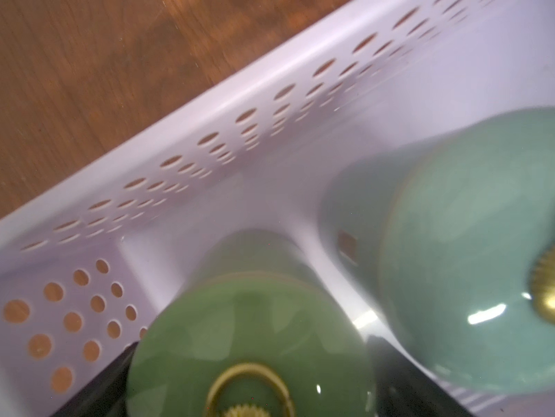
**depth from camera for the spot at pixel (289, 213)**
Approximately 0.154 m.

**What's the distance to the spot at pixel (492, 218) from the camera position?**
Approximately 0.066 m.

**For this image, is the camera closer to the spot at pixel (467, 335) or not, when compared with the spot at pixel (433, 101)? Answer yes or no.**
Yes.

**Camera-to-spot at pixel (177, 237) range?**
Approximately 0.150 m.

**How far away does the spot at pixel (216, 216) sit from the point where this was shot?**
Approximately 0.151 m.

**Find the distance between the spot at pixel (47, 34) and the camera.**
Approximately 0.134 m.

